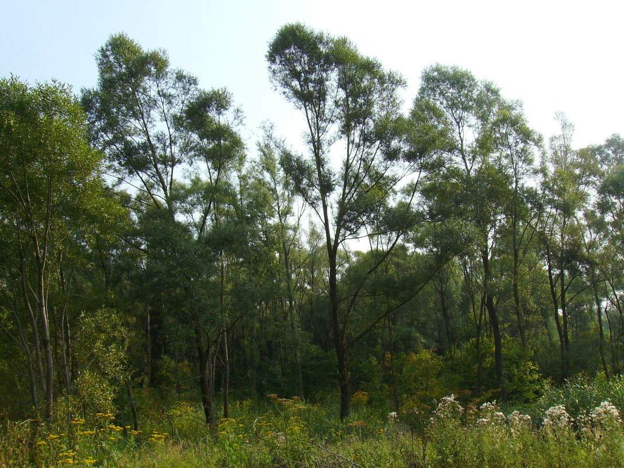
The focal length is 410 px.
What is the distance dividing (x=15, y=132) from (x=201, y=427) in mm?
9162

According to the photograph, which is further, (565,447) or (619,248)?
(619,248)

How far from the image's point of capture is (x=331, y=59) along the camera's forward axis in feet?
44.0

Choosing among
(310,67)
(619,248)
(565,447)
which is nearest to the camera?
(565,447)

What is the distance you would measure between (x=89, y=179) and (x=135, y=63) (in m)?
7.12

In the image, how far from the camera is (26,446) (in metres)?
5.62

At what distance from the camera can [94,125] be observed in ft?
45.3

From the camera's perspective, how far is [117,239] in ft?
41.8

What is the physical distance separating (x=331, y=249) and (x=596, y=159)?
18114 mm

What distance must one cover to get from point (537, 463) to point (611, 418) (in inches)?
54.0

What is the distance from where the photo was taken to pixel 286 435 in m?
6.36

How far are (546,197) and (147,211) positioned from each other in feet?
54.3

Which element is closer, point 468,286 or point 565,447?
point 565,447

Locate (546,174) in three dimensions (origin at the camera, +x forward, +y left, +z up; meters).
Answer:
(17.31, -9.93, 2.53)

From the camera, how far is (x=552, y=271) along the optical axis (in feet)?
70.6

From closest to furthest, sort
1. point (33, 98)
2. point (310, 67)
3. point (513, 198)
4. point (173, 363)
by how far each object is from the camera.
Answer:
point (33, 98) → point (310, 67) → point (513, 198) → point (173, 363)

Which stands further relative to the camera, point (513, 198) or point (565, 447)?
point (513, 198)

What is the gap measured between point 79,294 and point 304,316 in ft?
74.1

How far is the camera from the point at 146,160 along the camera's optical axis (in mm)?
14359

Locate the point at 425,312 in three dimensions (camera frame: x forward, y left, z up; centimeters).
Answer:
(2833, -785, -544)

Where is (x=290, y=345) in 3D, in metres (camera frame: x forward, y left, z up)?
(25.27, 1.36, -6.91)

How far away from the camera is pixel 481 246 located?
1405 centimetres

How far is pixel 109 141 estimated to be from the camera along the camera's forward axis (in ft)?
46.3
